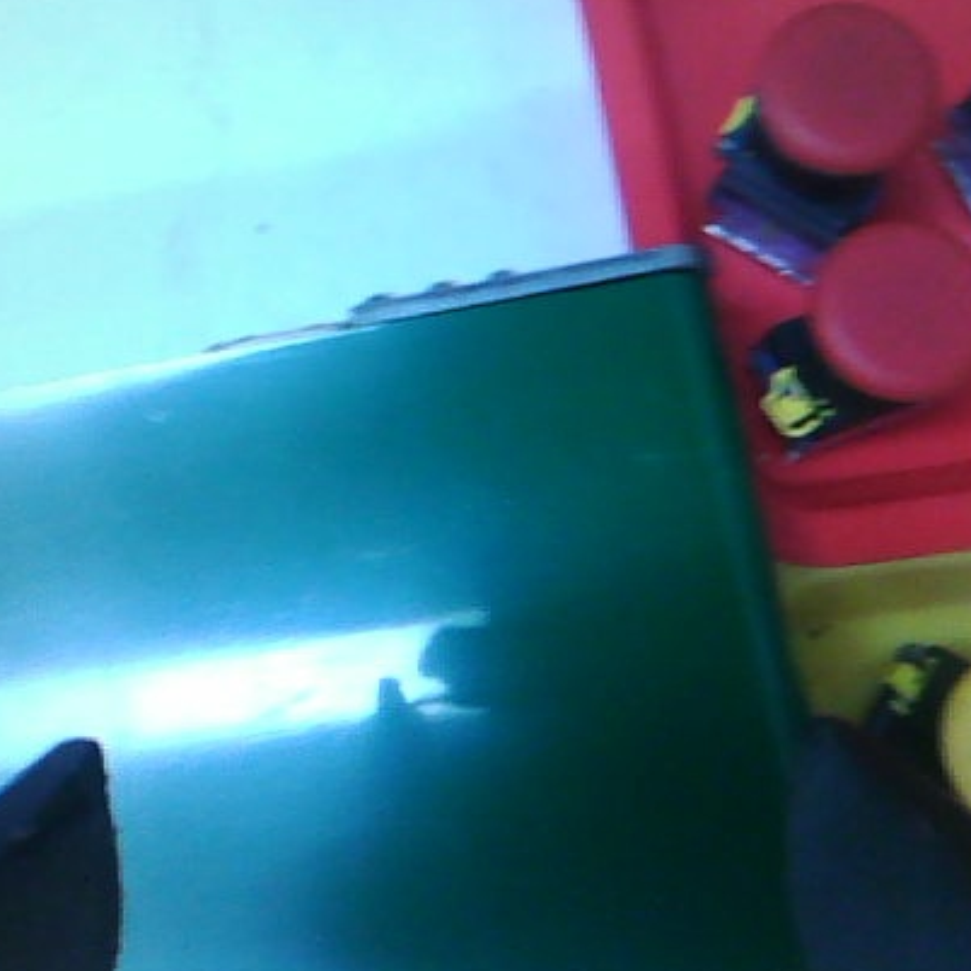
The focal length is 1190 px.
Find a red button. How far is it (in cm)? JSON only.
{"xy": [846, 83], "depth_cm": 25.2}
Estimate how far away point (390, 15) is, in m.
0.345
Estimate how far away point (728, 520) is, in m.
0.249
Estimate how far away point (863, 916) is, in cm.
9.8
